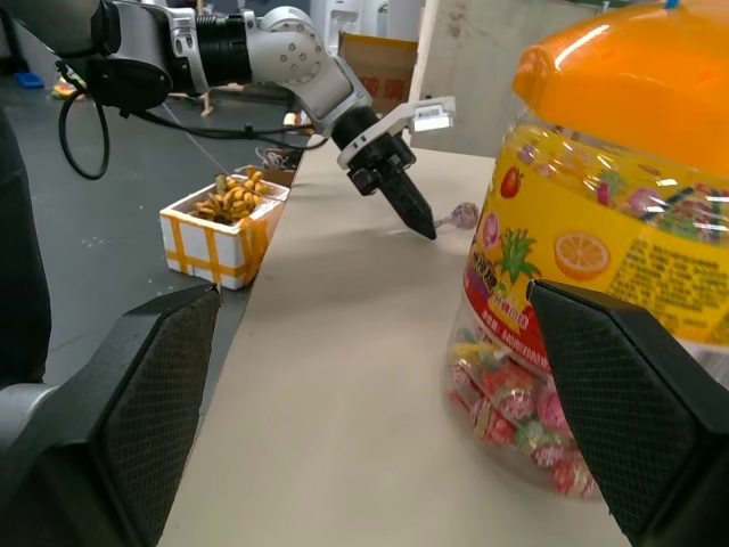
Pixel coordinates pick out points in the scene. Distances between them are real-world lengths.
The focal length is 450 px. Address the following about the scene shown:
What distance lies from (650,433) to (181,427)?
0.240ft

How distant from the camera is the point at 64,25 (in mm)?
286

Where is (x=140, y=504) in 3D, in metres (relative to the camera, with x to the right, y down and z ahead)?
(-0.031, 0.033, 0.062)

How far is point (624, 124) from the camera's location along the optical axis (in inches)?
5.92

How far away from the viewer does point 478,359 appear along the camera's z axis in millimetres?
225

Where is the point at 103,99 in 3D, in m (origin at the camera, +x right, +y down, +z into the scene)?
(-0.200, -0.133, 0.346)

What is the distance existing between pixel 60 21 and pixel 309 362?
26.8 centimetres

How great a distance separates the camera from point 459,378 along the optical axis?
24.0 cm

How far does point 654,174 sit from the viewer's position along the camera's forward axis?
5.84 inches

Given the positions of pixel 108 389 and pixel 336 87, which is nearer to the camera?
pixel 108 389

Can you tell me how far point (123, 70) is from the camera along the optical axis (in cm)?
32.8

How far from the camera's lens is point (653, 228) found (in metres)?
0.147

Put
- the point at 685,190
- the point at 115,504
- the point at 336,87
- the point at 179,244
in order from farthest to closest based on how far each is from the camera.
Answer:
the point at 179,244 → the point at 336,87 → the point at 685,190 → the point at 115,504

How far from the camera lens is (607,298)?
8.5 cm

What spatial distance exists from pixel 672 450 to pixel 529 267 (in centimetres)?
12.9

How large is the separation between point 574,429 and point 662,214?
9.8cm

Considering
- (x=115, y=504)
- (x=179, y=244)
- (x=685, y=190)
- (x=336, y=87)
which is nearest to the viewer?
(x=115, y=504)

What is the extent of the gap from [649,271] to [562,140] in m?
0.059

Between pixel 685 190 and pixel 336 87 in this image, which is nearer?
pixel 685 190

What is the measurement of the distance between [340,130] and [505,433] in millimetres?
310

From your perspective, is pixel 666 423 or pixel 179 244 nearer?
pixel 666 423

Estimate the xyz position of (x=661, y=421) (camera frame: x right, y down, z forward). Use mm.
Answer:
(42, 21, 62)

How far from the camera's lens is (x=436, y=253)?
40.9cm
